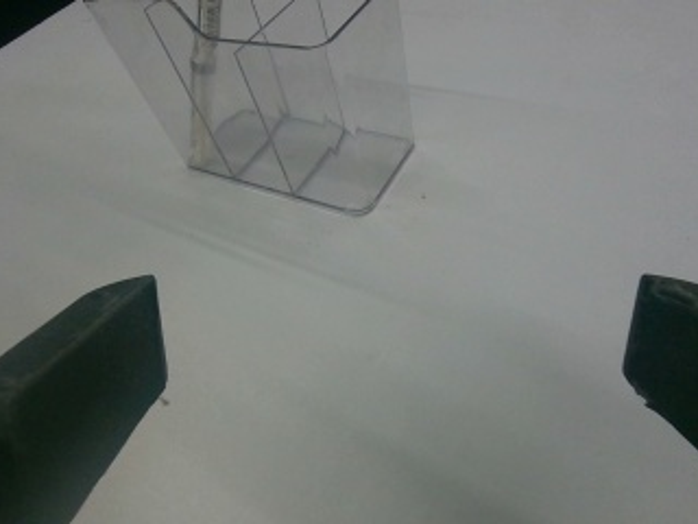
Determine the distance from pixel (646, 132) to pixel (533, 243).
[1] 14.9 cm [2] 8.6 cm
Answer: [2]
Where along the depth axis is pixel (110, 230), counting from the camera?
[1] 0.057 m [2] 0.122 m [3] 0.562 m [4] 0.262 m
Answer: [4]
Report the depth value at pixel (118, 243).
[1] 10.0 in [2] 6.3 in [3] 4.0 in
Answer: [1]
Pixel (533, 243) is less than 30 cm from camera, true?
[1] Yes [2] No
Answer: [1]
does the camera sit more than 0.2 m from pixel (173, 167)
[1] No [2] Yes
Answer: [2]
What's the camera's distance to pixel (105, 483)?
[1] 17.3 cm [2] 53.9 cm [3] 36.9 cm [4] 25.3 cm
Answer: [1]
